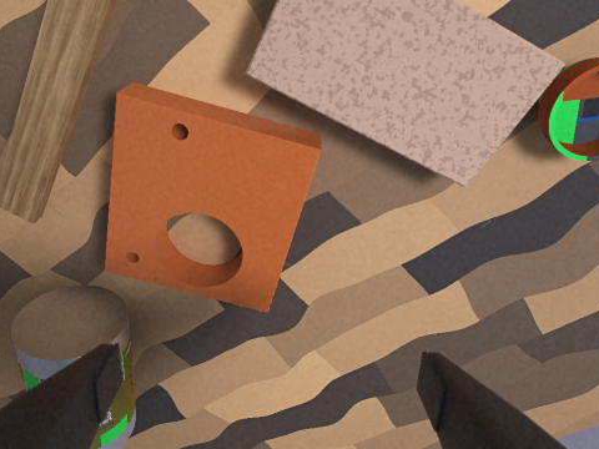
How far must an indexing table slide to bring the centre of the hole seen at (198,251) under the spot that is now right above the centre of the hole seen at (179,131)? ~0.061 m.
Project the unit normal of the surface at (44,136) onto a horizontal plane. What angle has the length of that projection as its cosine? ~90 degrees.
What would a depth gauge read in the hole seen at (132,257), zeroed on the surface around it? ~0.006 m.
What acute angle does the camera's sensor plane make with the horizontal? ~30 degrees.
